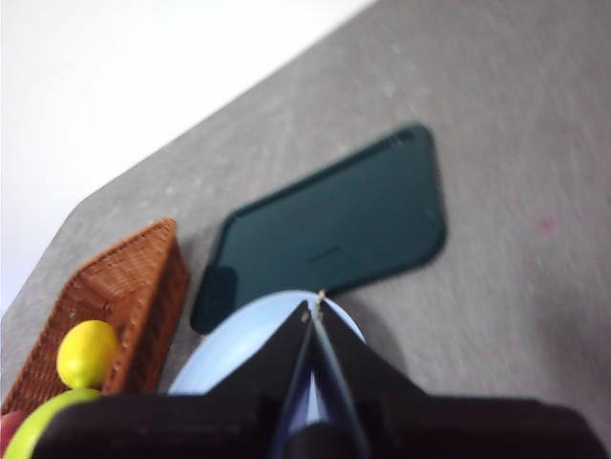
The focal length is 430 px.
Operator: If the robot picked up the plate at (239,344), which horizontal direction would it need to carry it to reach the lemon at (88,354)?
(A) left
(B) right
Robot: (A) left
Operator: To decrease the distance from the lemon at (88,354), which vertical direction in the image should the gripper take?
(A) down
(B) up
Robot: (A) down
